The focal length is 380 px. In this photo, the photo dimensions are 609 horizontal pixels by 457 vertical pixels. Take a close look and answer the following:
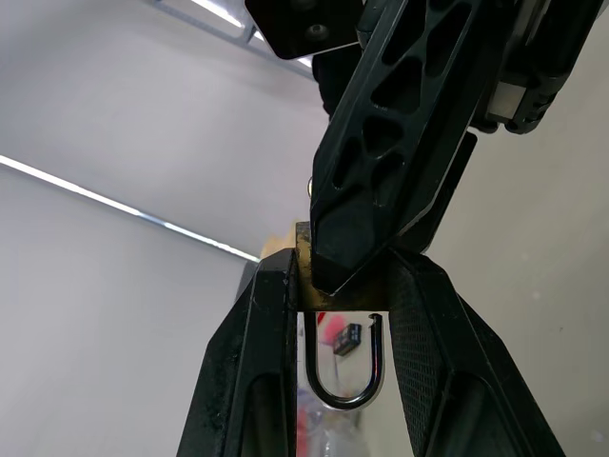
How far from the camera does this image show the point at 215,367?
63mm

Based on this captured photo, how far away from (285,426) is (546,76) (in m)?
0.106

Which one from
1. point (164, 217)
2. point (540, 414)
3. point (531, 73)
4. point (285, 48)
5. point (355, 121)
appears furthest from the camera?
point (164, 217)

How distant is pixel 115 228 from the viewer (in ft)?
3.077

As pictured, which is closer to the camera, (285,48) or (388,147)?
(388,147)

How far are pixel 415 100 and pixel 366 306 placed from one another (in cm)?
4.8

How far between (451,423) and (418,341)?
14 mm

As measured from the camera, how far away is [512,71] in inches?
3.99

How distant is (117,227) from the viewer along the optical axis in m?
0.940

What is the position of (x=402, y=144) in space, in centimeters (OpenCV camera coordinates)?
(2.0, -1.8, 7.6)

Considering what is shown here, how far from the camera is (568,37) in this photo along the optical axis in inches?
3.70

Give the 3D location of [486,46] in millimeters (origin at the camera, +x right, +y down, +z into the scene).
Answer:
(37, -38, 77)

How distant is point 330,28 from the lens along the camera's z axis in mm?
123

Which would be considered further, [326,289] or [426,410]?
[326,289]

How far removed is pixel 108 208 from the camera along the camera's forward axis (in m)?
0.951

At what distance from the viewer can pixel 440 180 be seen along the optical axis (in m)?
0.080

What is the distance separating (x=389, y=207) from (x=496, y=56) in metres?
0.038

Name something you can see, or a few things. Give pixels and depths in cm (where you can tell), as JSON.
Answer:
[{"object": "brass padlock", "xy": [302, 271], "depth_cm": 9.0}, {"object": "silvery shackle", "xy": [343, 377]}]
